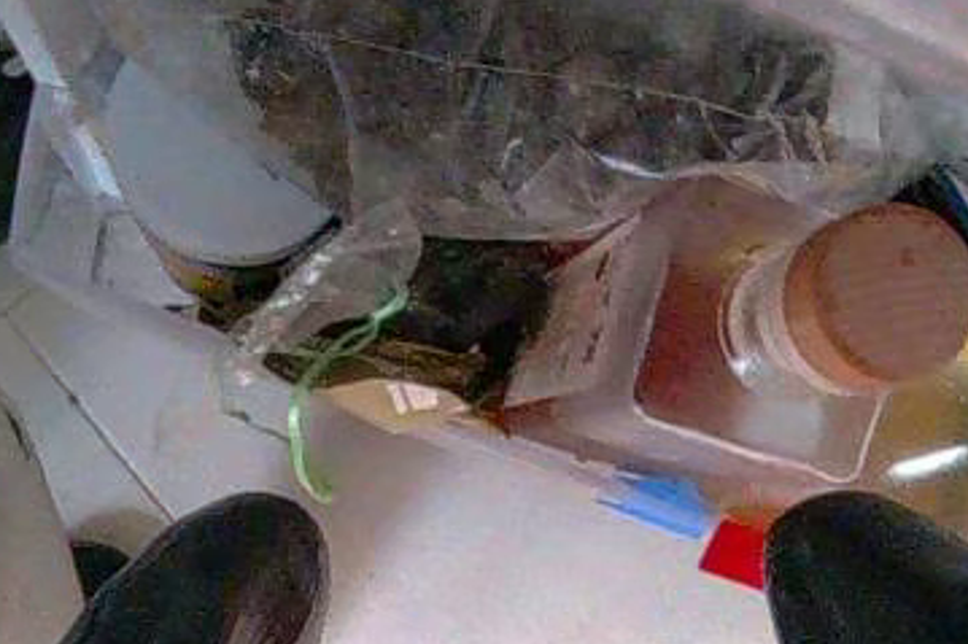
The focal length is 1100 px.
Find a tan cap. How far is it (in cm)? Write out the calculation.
Position in the image: (883, 289)
Opposite edges: (853, 215), (907, 378)
Span in the image = √((907 − 853)² + (378 − 215)²) = 172 px
Real span ≈ 3.0 cm
Depth = focal length × real span ÷ span in the image = 1100 × 3.0 ÷ 172 = 19.2 cm
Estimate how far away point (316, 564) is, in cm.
10.2
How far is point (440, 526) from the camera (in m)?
0.586
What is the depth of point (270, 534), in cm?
9.1
